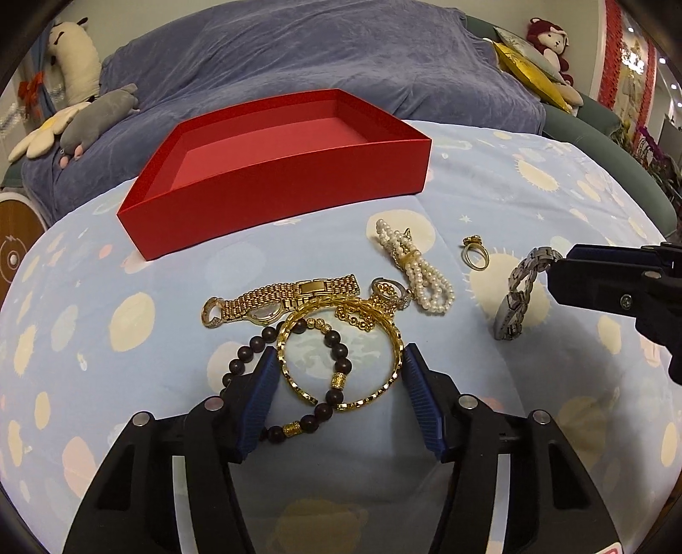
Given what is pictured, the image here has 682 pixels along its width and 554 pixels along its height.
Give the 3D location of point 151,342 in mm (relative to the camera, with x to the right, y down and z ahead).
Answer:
(-116, 34, 127)

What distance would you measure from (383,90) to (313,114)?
501 millimetres

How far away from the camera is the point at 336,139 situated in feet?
0.944

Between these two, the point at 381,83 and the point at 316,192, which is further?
the point at 381,83

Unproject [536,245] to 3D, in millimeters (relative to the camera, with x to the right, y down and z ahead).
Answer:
(159, -34, 173)

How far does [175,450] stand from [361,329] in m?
0.102

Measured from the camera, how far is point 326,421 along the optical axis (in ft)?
0.346

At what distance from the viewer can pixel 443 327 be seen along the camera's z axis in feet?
0.438

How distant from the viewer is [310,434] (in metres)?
0.102

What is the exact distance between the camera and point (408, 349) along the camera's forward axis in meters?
0.111

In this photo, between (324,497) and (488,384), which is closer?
(324,497)

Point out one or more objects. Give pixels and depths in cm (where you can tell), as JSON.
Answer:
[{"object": "gold ring", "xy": [474, 254]}, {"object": "gold watch", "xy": [281, 296], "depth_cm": 14.2}, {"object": "red box", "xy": [273, 188], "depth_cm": 16.5}, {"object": "dark bead bracelet", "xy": [323, 412]}, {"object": "gold bangle", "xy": [398, 349]}]

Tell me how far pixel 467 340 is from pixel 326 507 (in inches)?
4.24

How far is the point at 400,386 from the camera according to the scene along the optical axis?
115 millimetres

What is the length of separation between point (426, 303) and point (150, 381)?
16.0 cm

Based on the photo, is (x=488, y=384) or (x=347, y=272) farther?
(x=347, y=272)

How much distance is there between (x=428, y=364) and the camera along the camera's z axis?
122 millimetres

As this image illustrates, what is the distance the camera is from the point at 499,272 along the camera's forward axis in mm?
157
